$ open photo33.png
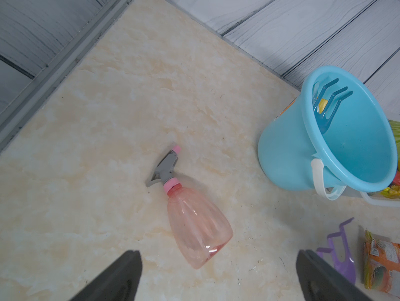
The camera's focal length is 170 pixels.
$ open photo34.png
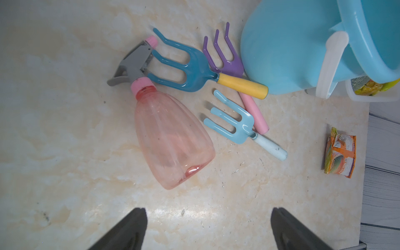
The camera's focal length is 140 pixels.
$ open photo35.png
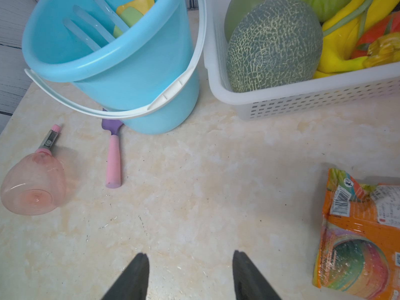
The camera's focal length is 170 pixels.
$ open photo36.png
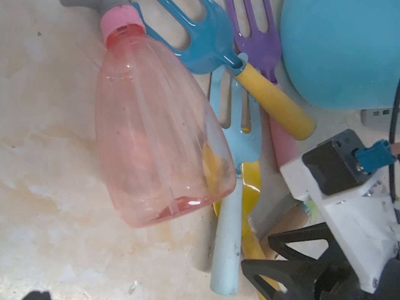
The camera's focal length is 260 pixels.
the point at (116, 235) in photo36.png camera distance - 20.0 cm
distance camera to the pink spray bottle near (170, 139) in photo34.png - 15.5 cm
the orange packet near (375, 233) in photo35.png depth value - 18.1 cm
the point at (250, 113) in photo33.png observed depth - 44.1 cm
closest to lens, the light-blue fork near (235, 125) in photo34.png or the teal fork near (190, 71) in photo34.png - the teal fork
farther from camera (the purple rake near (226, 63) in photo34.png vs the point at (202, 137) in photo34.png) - the purple rake near (226, 63) in photo34.png
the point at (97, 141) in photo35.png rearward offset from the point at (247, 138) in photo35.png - 7.3 cm
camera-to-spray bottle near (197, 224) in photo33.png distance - 24.5 cm
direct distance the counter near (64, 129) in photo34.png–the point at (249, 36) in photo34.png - 30.8 cm
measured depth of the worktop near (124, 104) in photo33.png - 35.2 cm
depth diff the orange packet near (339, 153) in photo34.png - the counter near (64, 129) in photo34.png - 23.2 cm
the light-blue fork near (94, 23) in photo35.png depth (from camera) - 25.5 cm
